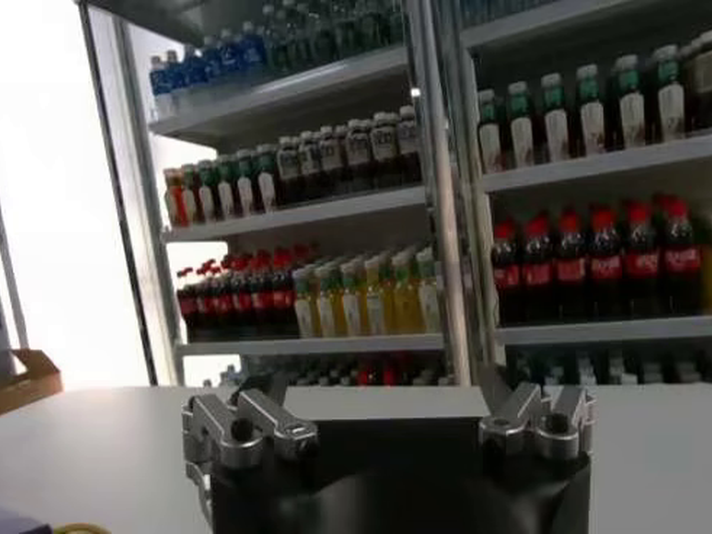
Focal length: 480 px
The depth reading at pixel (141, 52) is 88 inches.
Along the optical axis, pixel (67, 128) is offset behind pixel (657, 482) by 85 inches.
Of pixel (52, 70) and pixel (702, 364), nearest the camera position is pixel (702, 364).
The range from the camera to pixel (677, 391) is 20 inches.
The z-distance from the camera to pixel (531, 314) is 43 inches.
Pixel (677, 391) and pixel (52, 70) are 118 inches apart.
